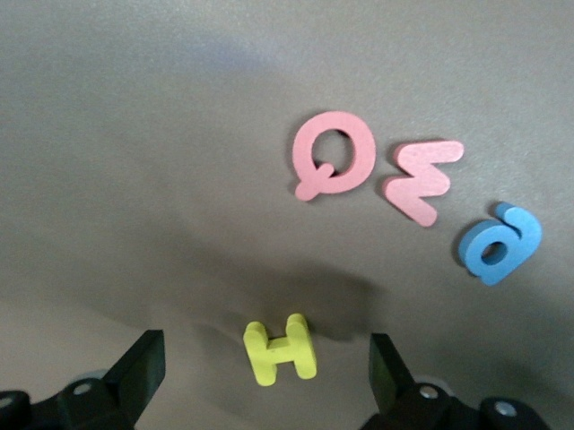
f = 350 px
With the gripper opened to 64mm, will the pink Q-shaped letter @ (317,181) fit between the fingers? -> Yes.
how far between the pink Q-shaped letter @ (317,181) and the yellow H-shaped letter @ (265,353)
(Unit: millimetres) Roughly is fine. -> 84
Need the farther of the pink Q-shaped letter @ (317,181) and the yellow H-shaped letter @ (265,353) from the camera. -> yellow H-shaped letter
